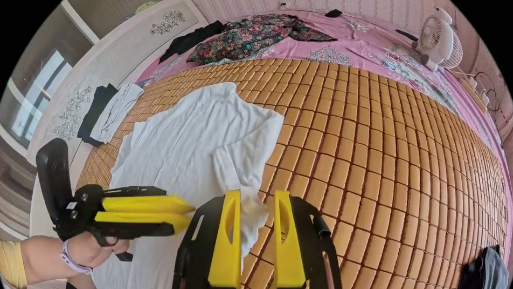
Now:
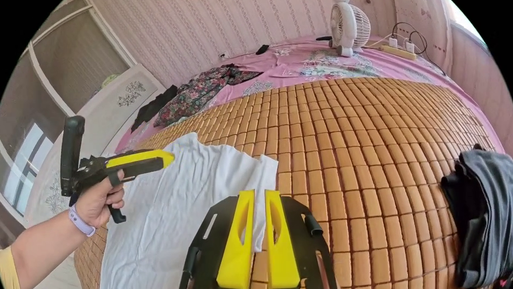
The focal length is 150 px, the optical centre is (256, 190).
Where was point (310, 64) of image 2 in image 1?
[392, 56]
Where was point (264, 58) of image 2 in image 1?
[336, 24]
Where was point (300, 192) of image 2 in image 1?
[364, 228]
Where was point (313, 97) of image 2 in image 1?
[398, 103]
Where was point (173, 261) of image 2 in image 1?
hidden
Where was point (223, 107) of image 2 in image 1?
[283, 63]
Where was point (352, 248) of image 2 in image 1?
out of view
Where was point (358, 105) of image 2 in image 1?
[439, 142]
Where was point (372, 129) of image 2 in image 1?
[444, 181]
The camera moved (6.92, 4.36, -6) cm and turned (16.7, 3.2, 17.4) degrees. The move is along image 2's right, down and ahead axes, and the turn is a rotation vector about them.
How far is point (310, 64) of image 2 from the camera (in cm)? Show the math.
Same point in image 1: (392, 56)
Lens distortion: too large to triangulate
Depth by eye: about 42.1 cm
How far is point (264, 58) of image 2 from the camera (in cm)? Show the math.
Same point in image 1: (336, 24)
Lens distortion: too large to triangulate
Depth by eye: about 62.8 cm
